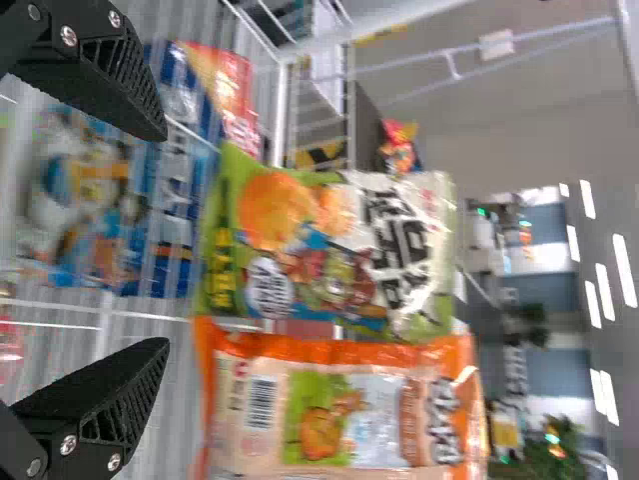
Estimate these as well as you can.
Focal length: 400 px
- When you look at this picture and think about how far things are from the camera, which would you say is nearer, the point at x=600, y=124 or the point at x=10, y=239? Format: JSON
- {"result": "point at x=10, y=239"}
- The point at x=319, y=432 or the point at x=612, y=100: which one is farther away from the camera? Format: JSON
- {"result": "point at x=612, y=100"}
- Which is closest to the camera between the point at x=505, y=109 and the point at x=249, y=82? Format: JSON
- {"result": "point at x=249, y=82"}
